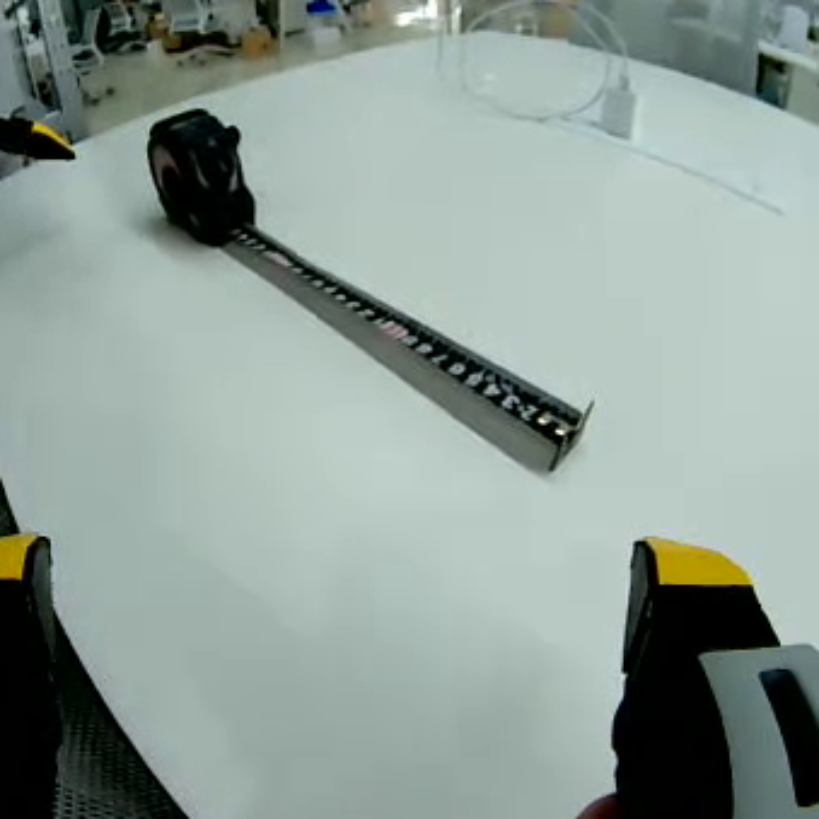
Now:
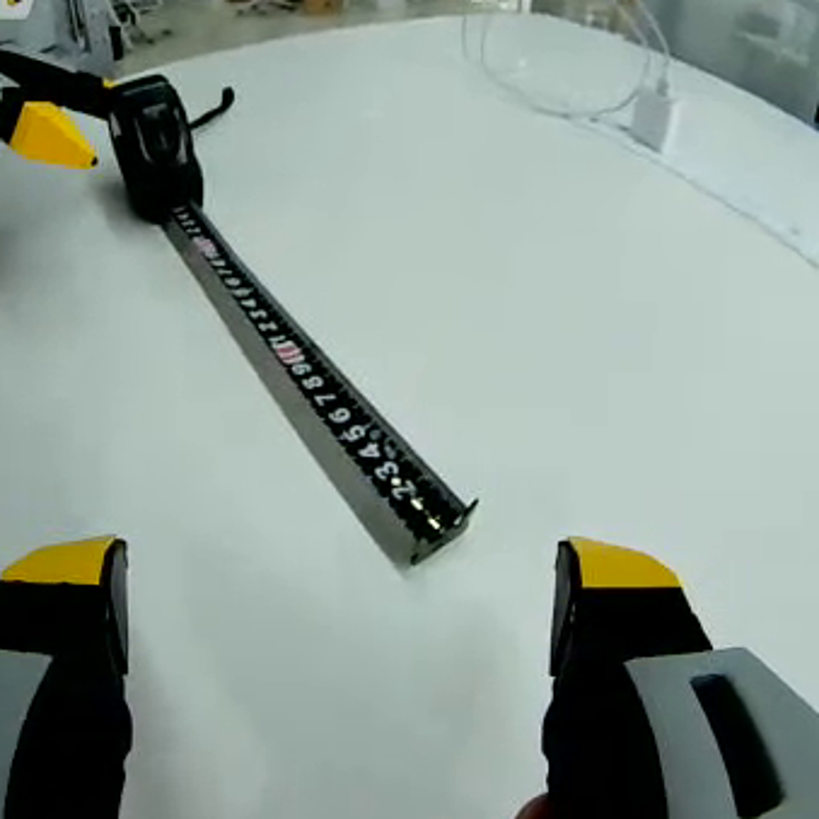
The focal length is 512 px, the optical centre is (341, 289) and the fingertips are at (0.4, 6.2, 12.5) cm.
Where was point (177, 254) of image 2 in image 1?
[249, 270]
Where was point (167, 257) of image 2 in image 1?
[238, 274]
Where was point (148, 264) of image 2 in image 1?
[219, 282]
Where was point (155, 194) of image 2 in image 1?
[214, 219]
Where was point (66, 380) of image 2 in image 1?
[163, 392]
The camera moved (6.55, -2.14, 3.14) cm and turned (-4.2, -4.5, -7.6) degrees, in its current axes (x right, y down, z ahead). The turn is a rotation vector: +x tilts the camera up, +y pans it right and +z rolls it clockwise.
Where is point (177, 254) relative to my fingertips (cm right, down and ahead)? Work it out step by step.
In image 1: (249, 270)
Lens distortion: small
With the camera's turn undone = (249, 270) rotated by (4.2, 4.5, 7.6) degrees = (295, 223)
Shift in x = 295 - 177 = 118 px
Pixels from centre = 295 - 341 = -46 px
Depth = (focal length * move right - pixels from centre * move ahead) / shift = (512 * 6.55 - (-46) * 3.14) / 118 = (3353.6 - (-144.44)) / 118 = 3498.04 / 118 = 29.6 cm
Right of the camera ~ -9.8 cm
Down from the camera ~ -2.1 cm
From the fingertips = (right, down, depth) - fingertips = (-9.8, -2.1, 29.6) - (0.4, 6.2, 12.5) = (-10.2, -8.3, 17.1) cm
Is that point where the fingertips would close? no
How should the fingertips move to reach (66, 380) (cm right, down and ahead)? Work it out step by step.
In image 1: (163, 392)
Lens distortion: too large to triangulate
Depth ~ 21.1 cm
Right of the camera ~ -12.8 cm
Down from the camera ~ 4.2 cm
From the fingertips = (right, down, depth) - fingertips = (-12.8, 4.2, 21.1) - (0.4, 6.2, 12.5) = (-13.2, -2.0, 8.6) cm
Is that point where the fingertips would close? no
